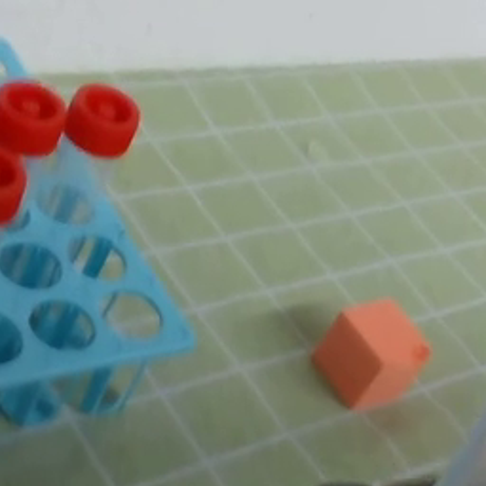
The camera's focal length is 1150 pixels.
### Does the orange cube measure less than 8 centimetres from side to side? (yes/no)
Yes.

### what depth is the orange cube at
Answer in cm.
51 centimetres.

